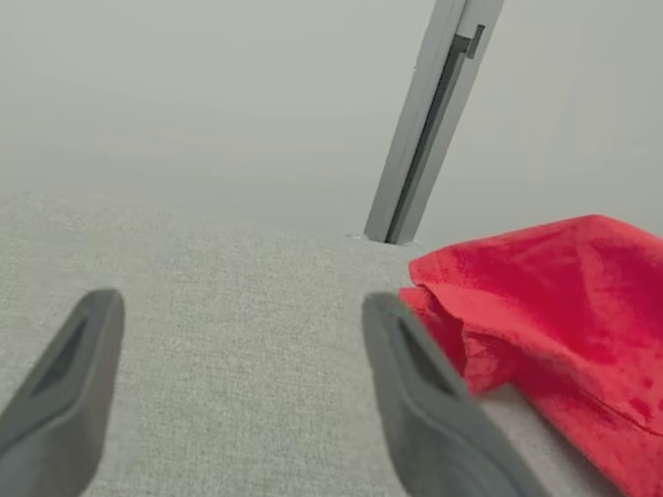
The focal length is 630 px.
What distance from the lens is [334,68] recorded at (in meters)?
0.707

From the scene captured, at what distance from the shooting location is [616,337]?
33.4 centimetres

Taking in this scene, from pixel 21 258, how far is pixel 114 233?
0.227 ft

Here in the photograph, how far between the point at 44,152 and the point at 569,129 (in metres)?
0.616

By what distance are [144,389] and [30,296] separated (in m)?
0.094

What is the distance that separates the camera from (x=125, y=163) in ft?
2.419

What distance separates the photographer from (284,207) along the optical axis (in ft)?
2.554

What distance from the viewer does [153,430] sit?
252mm

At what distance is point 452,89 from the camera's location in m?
0.734

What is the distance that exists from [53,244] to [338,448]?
0.219 m

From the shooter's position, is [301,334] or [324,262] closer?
[301,334]

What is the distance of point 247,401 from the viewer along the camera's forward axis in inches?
11.09

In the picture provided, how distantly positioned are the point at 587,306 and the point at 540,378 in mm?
51

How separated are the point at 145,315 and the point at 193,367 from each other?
0.157 ft

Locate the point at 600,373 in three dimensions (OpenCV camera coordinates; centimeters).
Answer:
(12.8, 6.0, 31.3)

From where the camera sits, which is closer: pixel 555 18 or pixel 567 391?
pixel 567 391

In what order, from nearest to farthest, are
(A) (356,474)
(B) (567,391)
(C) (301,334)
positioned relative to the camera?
(A) (356,474), (B) (567,391), (C) (301,334)

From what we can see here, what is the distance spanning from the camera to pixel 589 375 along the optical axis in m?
0.298

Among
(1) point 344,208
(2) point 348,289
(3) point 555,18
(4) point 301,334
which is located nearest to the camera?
(4) point 301,334

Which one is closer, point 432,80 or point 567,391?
point 567,391

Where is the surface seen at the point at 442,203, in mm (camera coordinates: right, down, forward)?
(135, -55, 797)

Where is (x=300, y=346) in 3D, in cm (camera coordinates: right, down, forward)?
(-1.7, 5.1, 33.0)

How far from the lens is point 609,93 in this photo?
744mm
